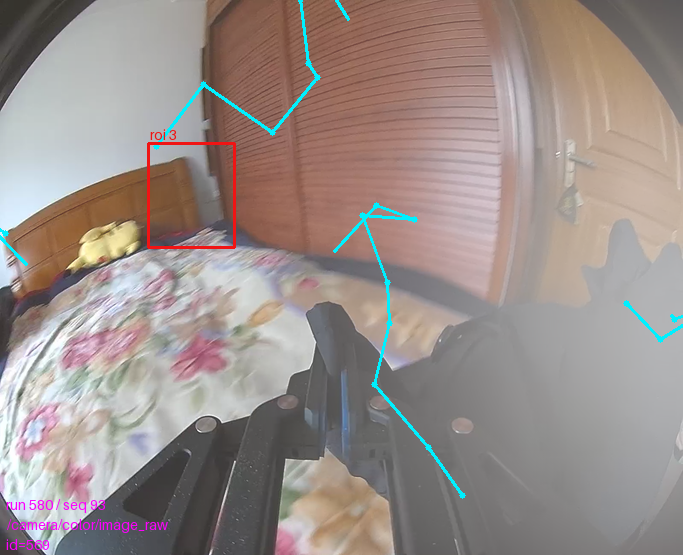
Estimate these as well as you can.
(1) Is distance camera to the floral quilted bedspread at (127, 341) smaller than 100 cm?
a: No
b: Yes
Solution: b
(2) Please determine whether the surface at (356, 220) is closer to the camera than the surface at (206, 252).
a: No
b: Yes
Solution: b
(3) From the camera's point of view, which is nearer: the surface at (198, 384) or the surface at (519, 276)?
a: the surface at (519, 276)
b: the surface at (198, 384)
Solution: b
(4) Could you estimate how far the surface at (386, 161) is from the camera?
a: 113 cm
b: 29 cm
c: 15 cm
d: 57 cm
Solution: d
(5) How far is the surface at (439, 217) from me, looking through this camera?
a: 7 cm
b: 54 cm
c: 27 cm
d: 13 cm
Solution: b
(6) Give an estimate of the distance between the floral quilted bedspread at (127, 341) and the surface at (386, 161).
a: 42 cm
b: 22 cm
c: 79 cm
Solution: c
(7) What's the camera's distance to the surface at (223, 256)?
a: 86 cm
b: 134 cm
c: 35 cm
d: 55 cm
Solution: a
